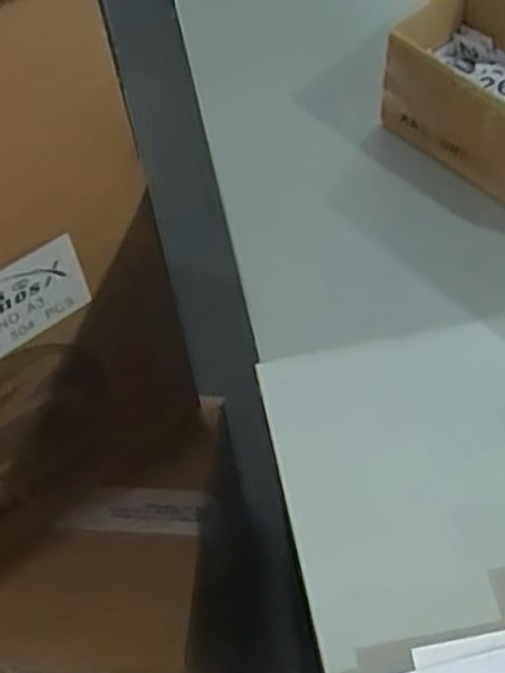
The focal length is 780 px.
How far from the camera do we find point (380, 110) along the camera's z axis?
0.520 metres

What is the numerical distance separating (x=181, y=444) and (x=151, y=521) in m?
0.087

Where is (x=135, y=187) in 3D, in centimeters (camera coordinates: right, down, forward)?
(-8.3, -10.7, 56.9)

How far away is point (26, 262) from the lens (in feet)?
1.844

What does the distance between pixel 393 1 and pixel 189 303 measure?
0.855 m

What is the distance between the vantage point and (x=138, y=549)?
789 millimetres

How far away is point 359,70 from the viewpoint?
54.1 centimetres

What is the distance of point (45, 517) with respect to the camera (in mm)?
780

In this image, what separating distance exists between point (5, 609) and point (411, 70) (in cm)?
62.9

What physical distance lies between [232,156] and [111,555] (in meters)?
0.439

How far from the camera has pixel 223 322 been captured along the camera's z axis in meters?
1.417

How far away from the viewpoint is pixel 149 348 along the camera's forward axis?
32.96 inches

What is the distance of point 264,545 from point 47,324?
43.9 centimetres

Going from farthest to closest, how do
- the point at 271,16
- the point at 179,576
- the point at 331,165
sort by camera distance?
1. the point at 179,576
2. the point at 271,16
3. the point at 331,165

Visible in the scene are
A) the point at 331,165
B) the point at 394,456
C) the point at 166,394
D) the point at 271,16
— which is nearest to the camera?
the point at 394,456

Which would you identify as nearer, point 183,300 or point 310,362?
point 310,362

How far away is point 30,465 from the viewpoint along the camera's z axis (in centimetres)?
71.7

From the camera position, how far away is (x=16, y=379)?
632 millimetres

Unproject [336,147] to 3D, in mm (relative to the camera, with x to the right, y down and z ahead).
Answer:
(58, -130, 531)

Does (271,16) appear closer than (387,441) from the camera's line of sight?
No

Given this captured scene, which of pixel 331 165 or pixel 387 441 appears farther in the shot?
pixel 331 165

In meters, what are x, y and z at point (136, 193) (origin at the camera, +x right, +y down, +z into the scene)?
(-0.083, -0.104, 0.574)
